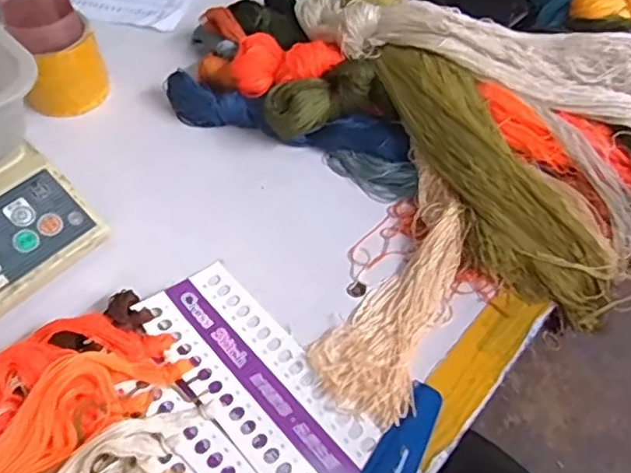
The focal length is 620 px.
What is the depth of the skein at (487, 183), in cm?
56.4
